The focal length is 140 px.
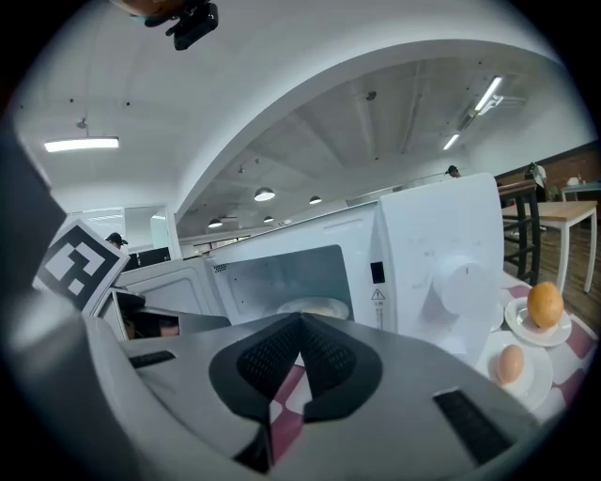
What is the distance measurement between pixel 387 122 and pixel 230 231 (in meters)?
6.65

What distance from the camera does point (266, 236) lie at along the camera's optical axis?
0.18m

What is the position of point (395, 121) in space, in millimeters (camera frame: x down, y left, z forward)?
(-3035, -2444, 2561)

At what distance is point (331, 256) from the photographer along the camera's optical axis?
420 mm

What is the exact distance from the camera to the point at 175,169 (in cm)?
229.9

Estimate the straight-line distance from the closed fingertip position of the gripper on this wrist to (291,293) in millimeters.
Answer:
395

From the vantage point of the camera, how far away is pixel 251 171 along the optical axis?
143.77 inches

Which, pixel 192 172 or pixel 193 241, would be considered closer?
pixel 192 172

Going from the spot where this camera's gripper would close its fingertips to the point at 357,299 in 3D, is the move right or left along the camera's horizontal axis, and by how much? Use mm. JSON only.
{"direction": "right", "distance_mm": 68}

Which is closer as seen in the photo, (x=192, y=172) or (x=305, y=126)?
(x=192, y=172)

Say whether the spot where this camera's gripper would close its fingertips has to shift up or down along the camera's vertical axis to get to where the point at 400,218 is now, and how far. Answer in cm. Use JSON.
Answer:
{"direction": "up", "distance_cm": 6.8}

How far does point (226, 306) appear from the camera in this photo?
0.948ft

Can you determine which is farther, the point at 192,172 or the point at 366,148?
the point at 366,148

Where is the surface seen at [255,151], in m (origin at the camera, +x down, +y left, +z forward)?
(-2.171, 1.067, 3.050)

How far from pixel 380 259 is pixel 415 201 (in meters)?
0.06

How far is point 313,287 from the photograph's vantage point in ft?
1.53

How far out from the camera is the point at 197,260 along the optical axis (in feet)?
0.86

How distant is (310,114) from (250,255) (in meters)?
3.37

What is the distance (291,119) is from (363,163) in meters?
3.43

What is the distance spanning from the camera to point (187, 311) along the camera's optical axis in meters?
0.22

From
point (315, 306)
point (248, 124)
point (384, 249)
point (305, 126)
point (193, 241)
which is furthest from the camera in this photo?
point (193, 241)

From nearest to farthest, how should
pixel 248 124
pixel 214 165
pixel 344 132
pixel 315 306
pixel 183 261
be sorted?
pixel 183 261 → pixel 315 306 → pixel 248 124 → pixel 214 165 → pixel 344 132

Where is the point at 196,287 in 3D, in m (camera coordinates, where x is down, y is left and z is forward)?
(0.096, 0.213, 0.249)

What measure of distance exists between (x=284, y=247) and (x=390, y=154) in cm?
599.8

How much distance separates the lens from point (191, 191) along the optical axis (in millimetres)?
1920

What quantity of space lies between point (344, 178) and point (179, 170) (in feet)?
16.93

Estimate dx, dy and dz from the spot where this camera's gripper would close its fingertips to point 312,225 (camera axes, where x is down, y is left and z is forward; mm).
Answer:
(-69, -20, 46)
